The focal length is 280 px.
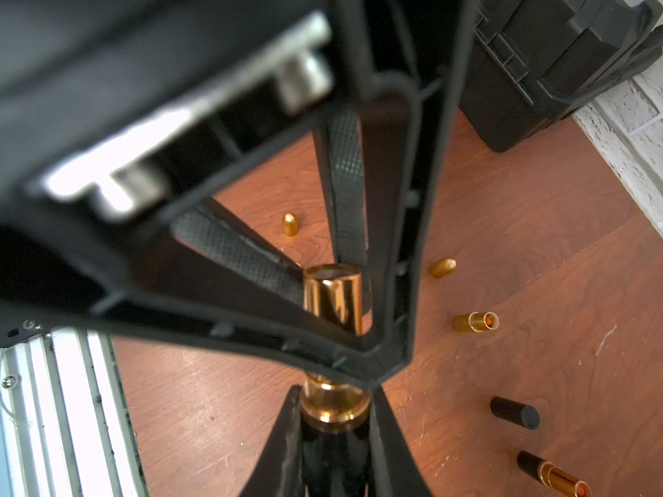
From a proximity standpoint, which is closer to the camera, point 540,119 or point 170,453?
point 170,453

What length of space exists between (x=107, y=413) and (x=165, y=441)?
61mm

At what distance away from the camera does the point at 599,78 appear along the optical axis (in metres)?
0.279

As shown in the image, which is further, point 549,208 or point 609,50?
point 549,208

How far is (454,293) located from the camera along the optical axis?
1.120 ft

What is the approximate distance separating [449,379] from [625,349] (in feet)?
0.807

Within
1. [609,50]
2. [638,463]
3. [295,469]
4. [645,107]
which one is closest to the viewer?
[295,469]

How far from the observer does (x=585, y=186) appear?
0.409 metres

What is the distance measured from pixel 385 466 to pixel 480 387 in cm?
31.6

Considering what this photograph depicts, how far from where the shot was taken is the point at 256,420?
28.5 centimetres

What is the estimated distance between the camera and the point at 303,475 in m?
0.078

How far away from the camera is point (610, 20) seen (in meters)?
0.247

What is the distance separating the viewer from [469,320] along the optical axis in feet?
0.988

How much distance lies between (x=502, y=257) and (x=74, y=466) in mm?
500

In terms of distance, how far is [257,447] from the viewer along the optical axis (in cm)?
27.9

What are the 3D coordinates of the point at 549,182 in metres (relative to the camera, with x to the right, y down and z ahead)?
(0.326, -0.093, 0.404)

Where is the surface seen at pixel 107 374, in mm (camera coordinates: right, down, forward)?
(-220, 116, 284)

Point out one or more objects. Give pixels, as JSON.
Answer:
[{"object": "gold collar", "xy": [332, 401]}, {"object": "gold cap", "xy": [335, 302]}]
